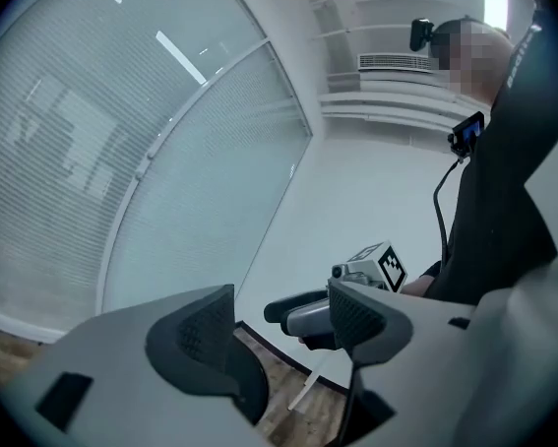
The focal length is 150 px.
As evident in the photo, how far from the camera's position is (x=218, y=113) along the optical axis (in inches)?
28.99

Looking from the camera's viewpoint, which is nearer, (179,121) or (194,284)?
(179,121)

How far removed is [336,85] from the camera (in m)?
1.501

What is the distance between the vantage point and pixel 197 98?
585mm

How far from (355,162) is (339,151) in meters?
0.293

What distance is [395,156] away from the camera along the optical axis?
1386 mm

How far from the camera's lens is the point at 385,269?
0.534ft

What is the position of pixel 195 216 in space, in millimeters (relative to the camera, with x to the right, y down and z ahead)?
(-519, -41, 854)

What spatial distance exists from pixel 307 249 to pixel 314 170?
973 mm

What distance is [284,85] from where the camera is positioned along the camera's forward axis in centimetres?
103.8

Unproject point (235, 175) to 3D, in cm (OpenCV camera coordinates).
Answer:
(-31.0, -33.7, 100.1)

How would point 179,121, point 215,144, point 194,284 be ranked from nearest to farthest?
1. point 179,121
2. point 215,144
3. point 194,284

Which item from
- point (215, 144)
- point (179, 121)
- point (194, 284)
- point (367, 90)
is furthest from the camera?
point (367, 90)

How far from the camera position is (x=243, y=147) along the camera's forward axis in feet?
3.178

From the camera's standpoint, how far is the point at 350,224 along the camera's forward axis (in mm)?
1373

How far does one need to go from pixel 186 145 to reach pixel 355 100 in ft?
6.250

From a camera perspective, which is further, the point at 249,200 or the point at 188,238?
the point at 249,200

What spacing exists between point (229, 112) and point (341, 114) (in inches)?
58.29

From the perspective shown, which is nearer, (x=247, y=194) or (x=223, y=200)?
(x=223, y=200)

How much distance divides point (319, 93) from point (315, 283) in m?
2.207

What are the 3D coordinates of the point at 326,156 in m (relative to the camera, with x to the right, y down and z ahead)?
(0.612, -0.870, 1.754)

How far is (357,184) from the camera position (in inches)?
57.93

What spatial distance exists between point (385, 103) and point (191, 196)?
216.8 centimetres
